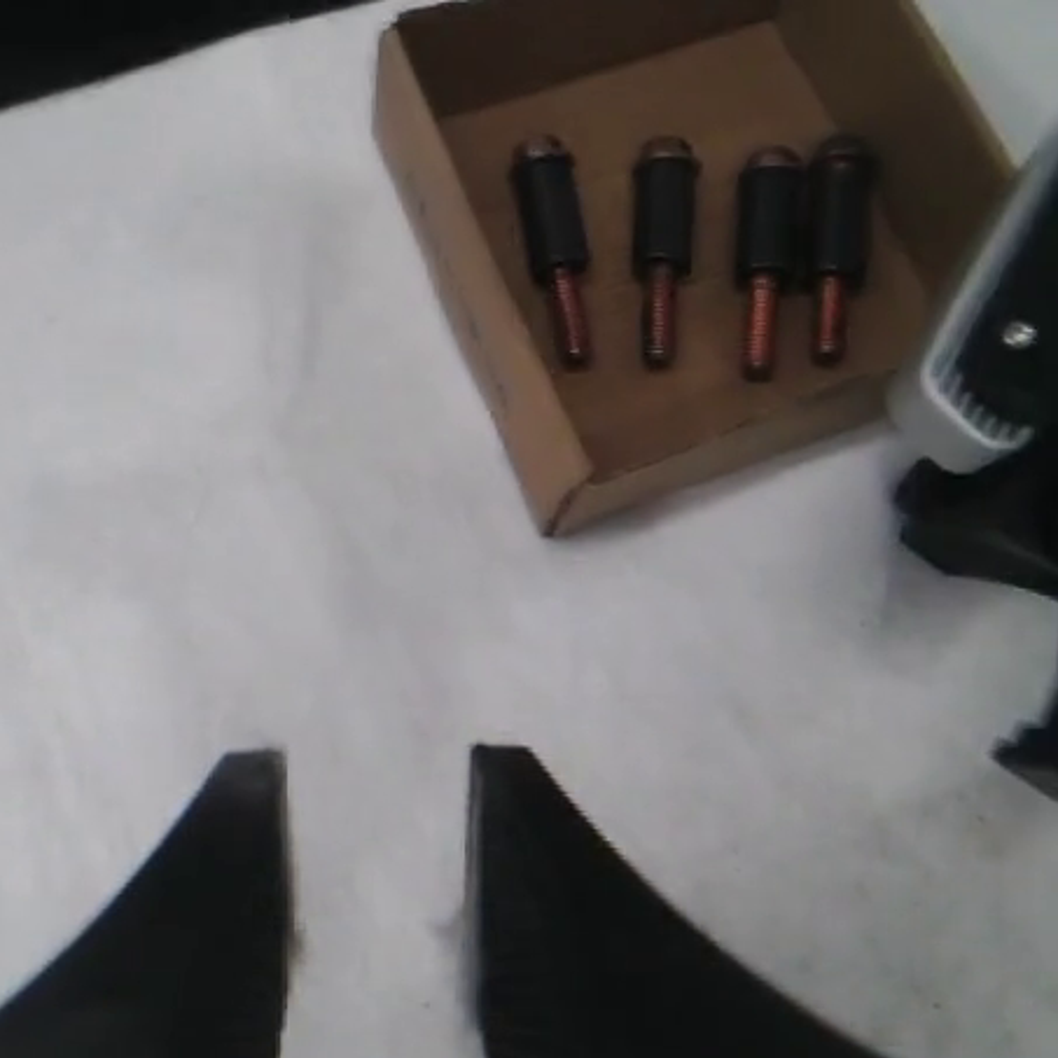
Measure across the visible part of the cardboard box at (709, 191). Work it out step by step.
Actual size ≈ 16.3 cm
Opposite edges: (439, 292), (969, 96)
Size in the image = √((969 - 439)² + (292 - 96)²) = 565 px
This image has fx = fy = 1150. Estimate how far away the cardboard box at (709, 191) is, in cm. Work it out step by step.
Distance = focal length × actual size / size in the image = 1150 × 16.3 / 565 = 33.2 cm
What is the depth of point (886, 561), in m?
0.344
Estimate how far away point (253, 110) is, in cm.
34.0
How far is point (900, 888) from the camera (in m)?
0.326
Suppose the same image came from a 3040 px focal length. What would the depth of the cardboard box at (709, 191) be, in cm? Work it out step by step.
Distance = focal length × actual size / size in the image = 3040 × 16.3 / 565 = 87.7 cm
